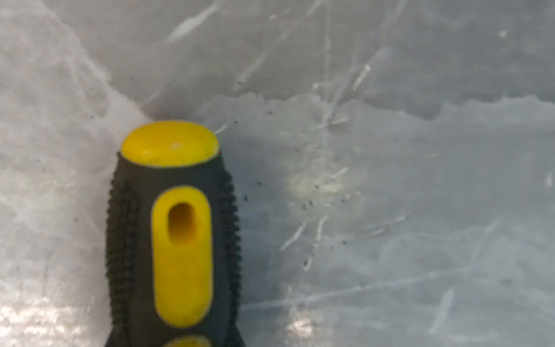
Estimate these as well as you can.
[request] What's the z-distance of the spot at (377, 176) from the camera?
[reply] 9.9 centimeters.
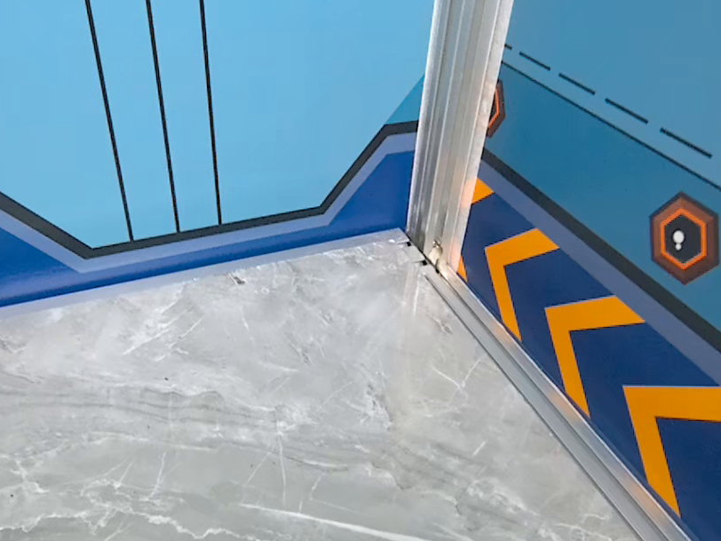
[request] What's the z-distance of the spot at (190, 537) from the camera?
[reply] 29.3 centimeters.
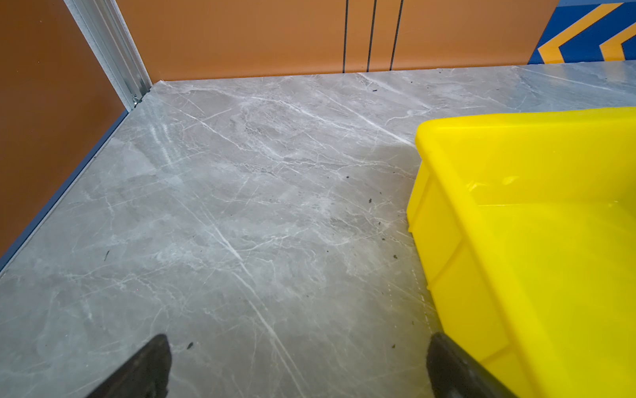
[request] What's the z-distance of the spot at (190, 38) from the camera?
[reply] 38.4 centimeters.
